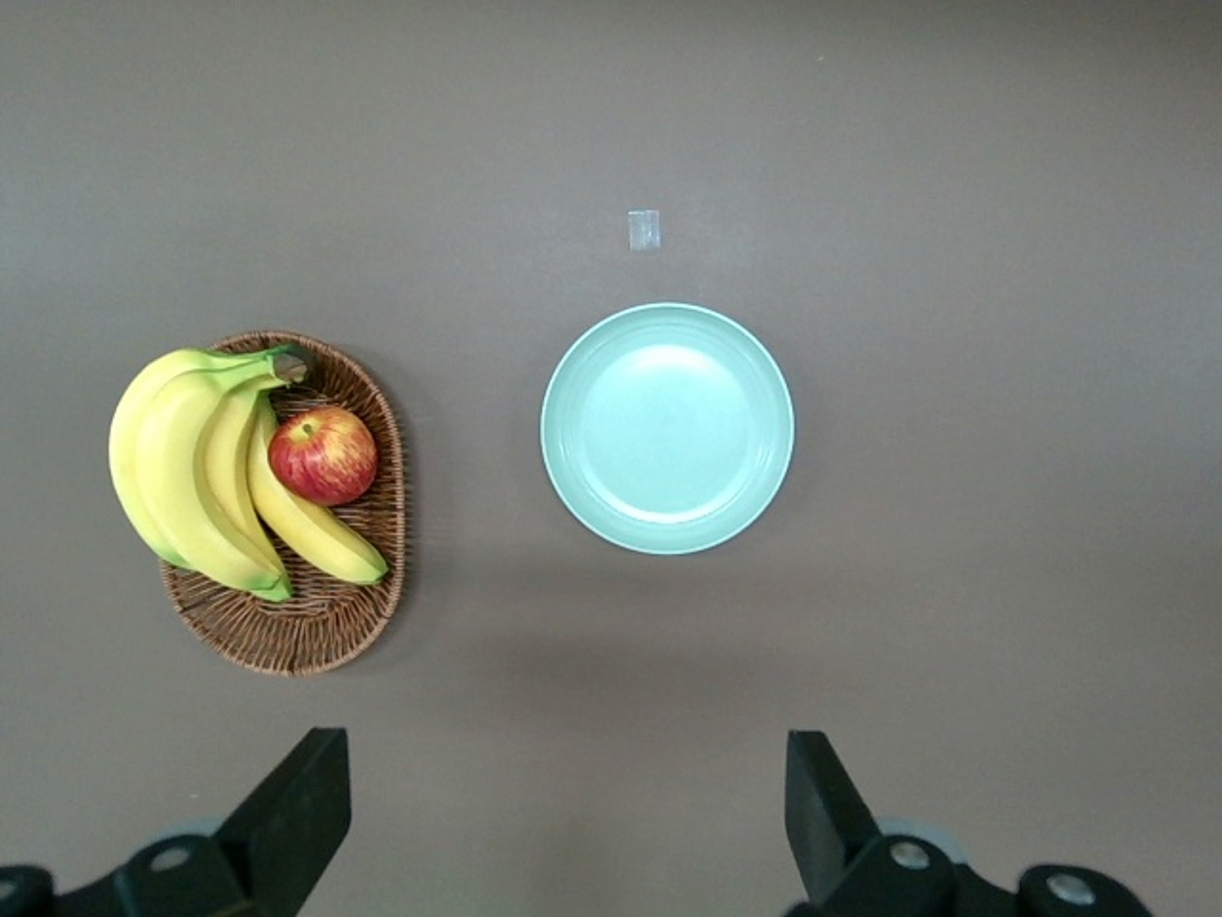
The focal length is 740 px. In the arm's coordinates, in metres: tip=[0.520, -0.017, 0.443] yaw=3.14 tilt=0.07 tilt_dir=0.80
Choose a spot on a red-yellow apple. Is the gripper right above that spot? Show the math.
Red-yellow apple: pixel (319, 453)
Spot straight below the gripper: (630, 468)
Offset right in the picture ≈ -0.229 m
Offset up in the picture ≈ 0.024 m
Picture right, in the arm's axes = (cos(yaw), sin(yaw)) = (cos(3.14), sin(3.14)) = (-1.000, 0.002)
Picture up, in the arm's axes = (-sin(yaw), cos(yaw)) = (-0.002, -1.000)
Move = offset right × picture right + offset up × picture up = -0.229 × (-1.000, 0.002) + 0.024 × (-0.002, -1.000) = (0.229, -0.024) m
New position = tip + move = (0.520, -0.017) + (0.229, -0.024) = (0.749, -0.041) m
Distance to move = √(0.229² + (-0.024)²) = 0.230 m
Lined up (within 0.02 m)? 0.230 ≥ 0.02, so no
